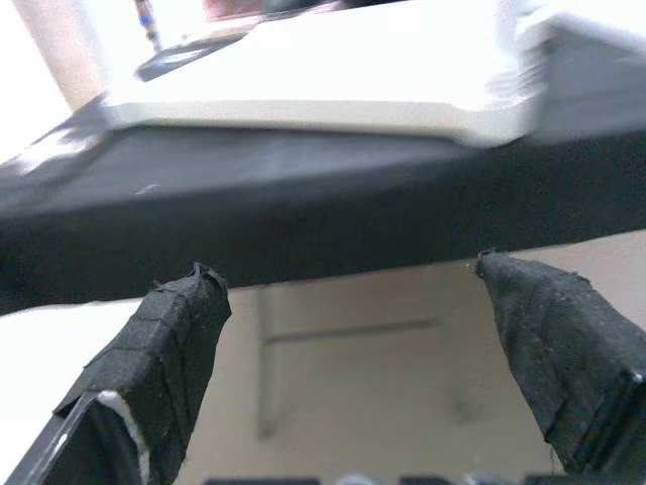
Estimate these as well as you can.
Operator: Depth reading at the point at [29, 168]?
Robot: 51.4 centimeters
Operator: Estimate the distance from the camera to the point at [179, 450].
Robot: 7.7 centimeters
Operator: Seen from the camera, which is farther off, the point at [630, 95] or the point at [83, 422]?
Robot: The point at [630, 95]
Operator: Along the viewing direction, how far away is the point at [593, 94]?
Robot: 36.7 centimeters
